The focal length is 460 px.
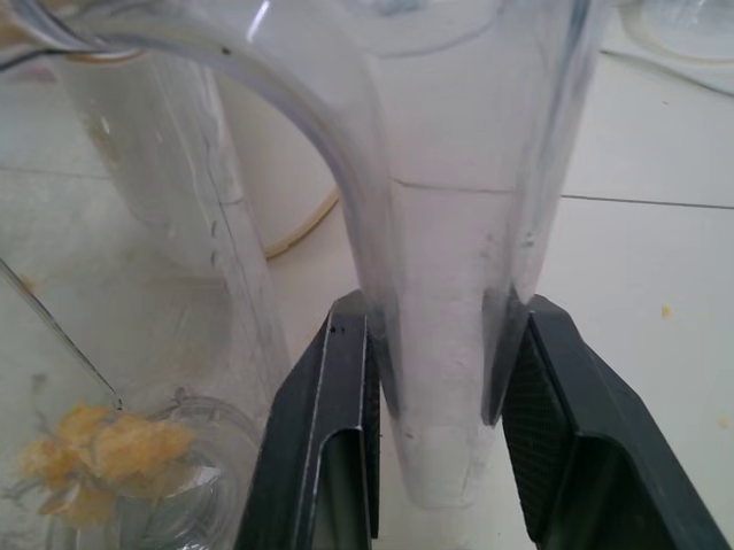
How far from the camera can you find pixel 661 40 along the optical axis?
1.119 feet

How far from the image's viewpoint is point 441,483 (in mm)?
106

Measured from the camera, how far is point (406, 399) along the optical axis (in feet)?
0.27

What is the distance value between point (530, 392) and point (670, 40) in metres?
0.39

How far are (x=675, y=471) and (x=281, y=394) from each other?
0.05 m

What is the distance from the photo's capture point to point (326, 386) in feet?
0.21

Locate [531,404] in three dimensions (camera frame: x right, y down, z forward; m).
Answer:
(0.025, 0.020, 0.069)

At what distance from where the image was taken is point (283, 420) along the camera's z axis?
6.2 centimetres

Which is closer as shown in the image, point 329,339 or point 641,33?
point 329,339

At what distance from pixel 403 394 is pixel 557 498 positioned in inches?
1.13

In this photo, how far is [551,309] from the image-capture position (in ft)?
0.25

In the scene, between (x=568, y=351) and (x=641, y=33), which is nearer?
(x=568, y=351)

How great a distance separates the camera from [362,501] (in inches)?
2.58

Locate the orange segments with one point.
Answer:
[97, 455]

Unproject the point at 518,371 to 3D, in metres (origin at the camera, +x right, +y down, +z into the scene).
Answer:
(0.025, 0.016, 0.074)

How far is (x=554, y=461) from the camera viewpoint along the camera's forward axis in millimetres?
63
